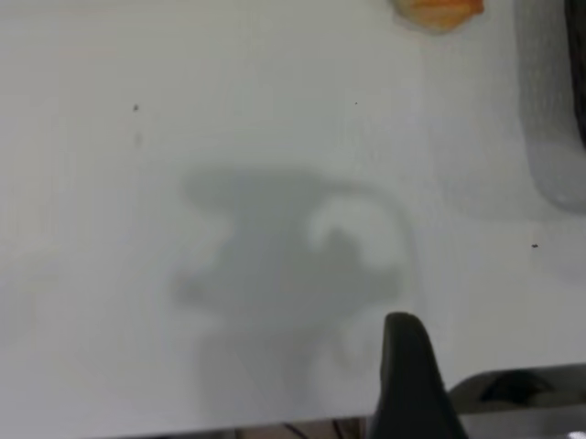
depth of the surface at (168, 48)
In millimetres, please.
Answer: It's roughly 398 mm from the lens.
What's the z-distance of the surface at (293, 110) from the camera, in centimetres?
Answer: It's 40 cm away.
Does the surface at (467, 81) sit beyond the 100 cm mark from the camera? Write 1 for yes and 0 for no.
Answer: 0
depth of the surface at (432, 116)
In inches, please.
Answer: Close to 16 in.
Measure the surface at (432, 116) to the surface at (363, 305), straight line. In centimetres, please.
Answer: I get 14 cm.
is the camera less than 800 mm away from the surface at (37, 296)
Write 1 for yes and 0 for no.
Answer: 1
